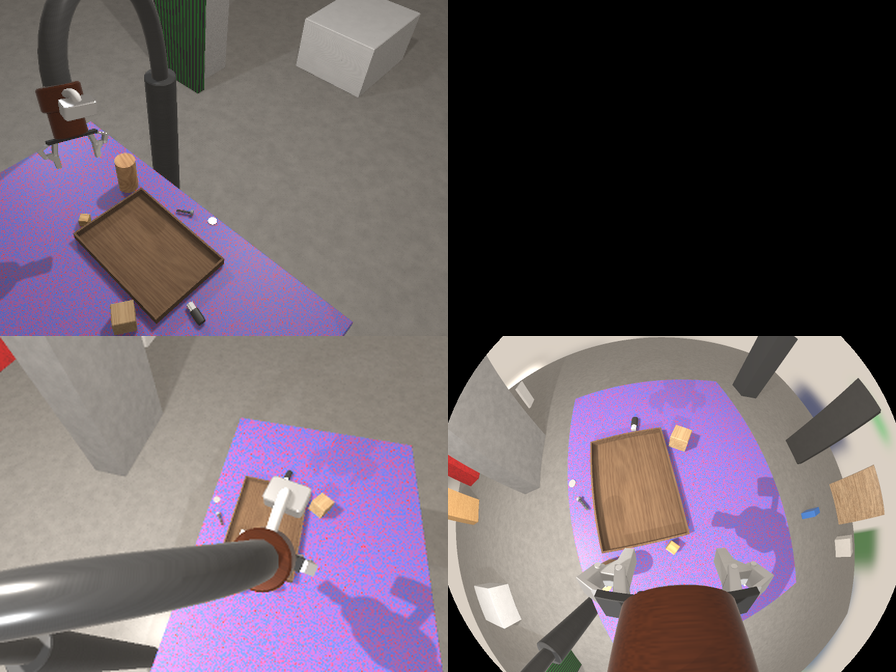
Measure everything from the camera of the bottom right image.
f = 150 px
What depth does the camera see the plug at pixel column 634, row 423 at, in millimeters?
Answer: 321 mm
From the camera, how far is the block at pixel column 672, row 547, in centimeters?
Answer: 26.5 cm
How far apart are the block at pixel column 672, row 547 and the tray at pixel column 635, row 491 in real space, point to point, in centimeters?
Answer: 13.4 cm
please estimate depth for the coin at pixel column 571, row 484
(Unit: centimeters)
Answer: 28.2 cm
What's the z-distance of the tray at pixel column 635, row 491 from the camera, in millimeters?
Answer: 296 mm
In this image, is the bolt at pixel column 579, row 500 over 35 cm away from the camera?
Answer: No
